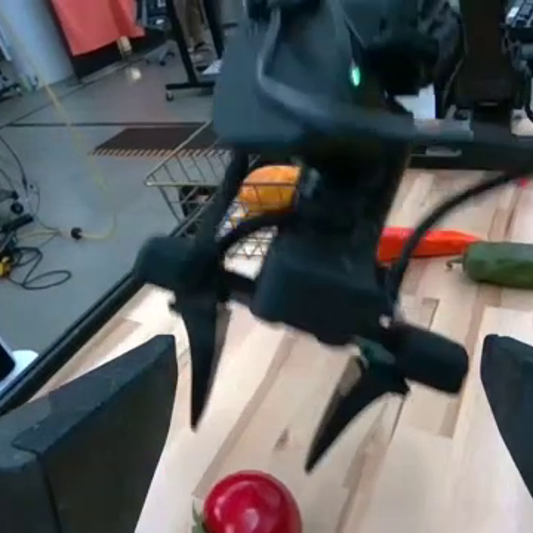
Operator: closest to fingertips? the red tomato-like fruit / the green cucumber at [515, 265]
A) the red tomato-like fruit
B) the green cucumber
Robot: A
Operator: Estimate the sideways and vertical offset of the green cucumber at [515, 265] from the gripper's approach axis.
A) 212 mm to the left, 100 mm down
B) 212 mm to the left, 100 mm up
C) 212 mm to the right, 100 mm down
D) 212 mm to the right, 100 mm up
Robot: C
